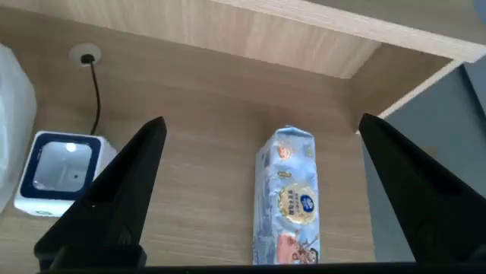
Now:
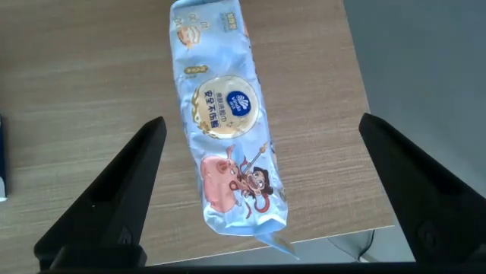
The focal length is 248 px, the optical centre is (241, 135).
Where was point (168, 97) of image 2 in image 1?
[236, 175]
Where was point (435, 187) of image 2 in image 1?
on the gripper
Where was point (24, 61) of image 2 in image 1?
[142, 119]
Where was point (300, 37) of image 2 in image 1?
[331, 161]
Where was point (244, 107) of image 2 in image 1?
[310, 207]
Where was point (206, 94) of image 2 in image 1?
[289, 192]
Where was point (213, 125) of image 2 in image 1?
[289, 213]
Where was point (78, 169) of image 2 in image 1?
[158, 211]
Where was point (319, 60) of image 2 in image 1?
[341, 180]
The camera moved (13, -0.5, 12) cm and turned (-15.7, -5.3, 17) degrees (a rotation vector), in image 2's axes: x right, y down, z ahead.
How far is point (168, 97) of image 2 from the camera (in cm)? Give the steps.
Same point in image 1: (236, 175)
Lens distortion: small
Without the rotation = (236, 175) rotated by (15.7, 5.3, -17) degrees = (261, 104)
Parallax in x = 261 - 168 = 93 px
Pixels from centre = 261 - 241 = 20 px
Depth = (focal length × move right - pixels from centre × move ahead) / parallax = (248 × 13 - 20 × 12) / 93 = (3224 - 240) / 93 = 2984 / 93 = 32.1 cm
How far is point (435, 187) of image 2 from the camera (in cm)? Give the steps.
Same point in image 1: it moves with the camera, so can't triangulate
Depth ≈ 7.9 cm
